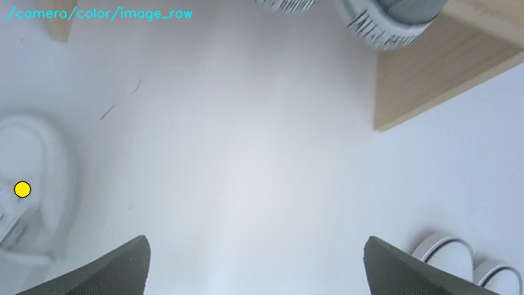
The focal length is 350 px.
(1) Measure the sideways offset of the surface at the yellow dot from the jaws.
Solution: 7.5 inches left
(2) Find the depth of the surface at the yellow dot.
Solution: 11.1 inches
